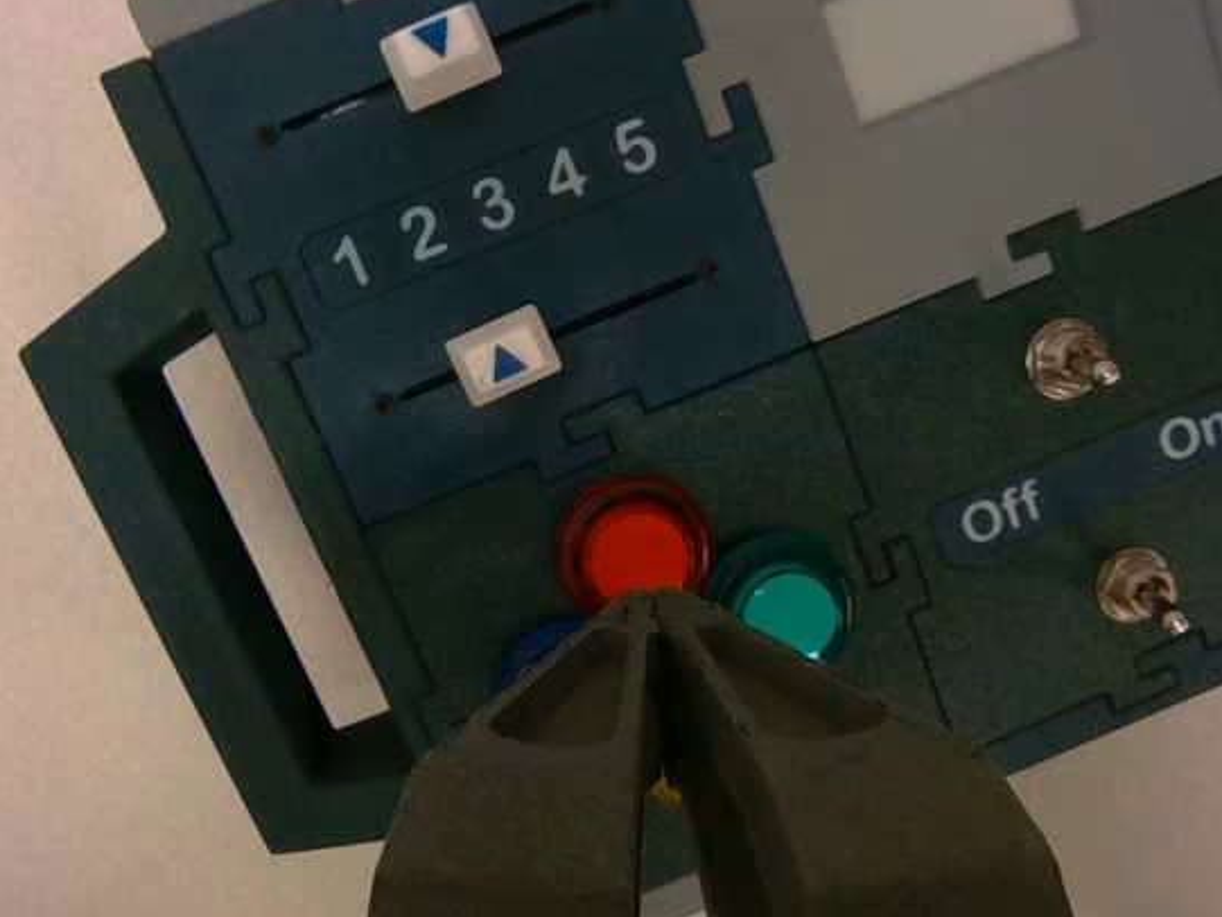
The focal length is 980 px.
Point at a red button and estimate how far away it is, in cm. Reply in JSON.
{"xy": [635, 536], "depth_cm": 19.5}
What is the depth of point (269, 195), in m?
0.19
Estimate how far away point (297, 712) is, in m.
0.21
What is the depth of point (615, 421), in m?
0.20
